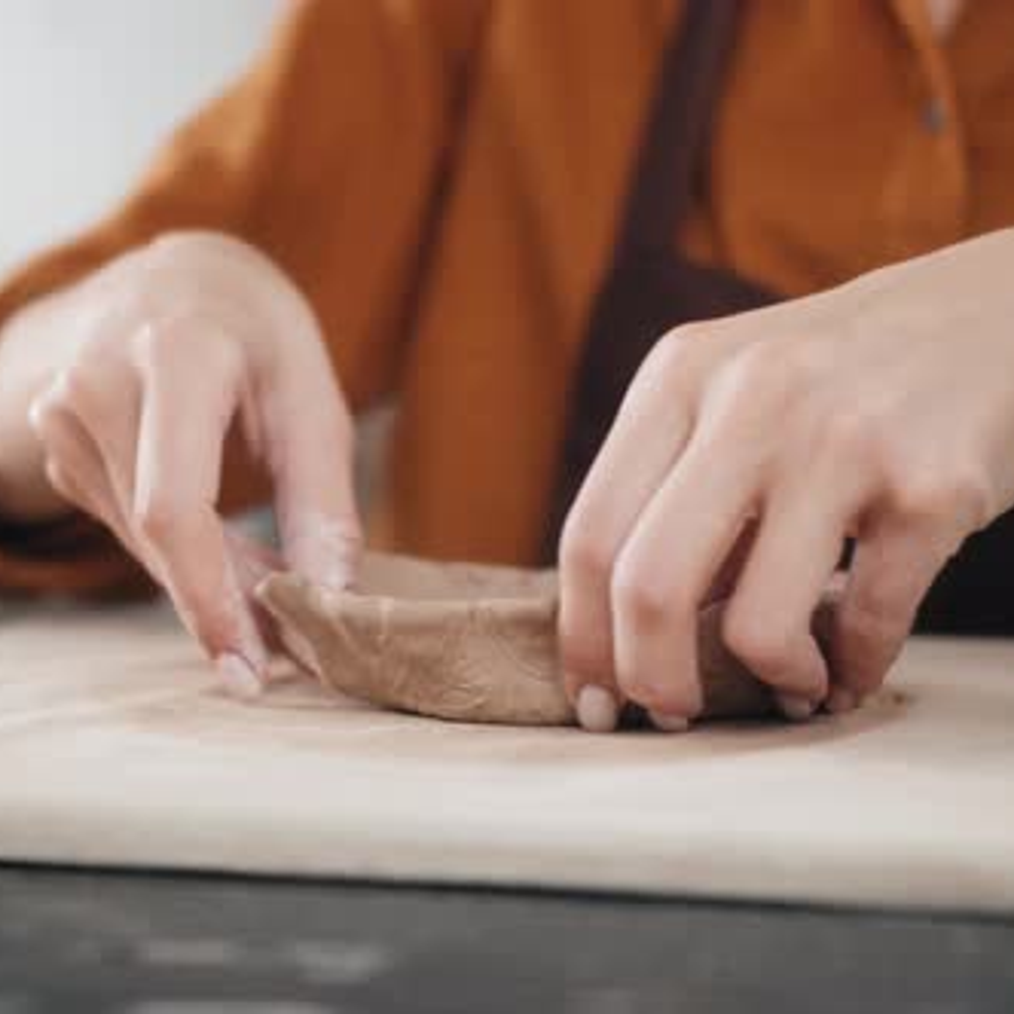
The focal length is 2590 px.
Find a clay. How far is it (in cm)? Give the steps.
Position in the image: (459, 645)
Endpoints: (258, 597), (765, 688)
Apparent size = sqrt((765 - 258)^2 + (688 - 597)^2) = 515 px
Real size ≈ 14.4 cm
Depth = focal length * real size / apparent size = 2590 * 14.4 / 515 = 72.4 cm
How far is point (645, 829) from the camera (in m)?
0.594
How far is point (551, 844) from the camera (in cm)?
59.4
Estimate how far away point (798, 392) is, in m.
0.692
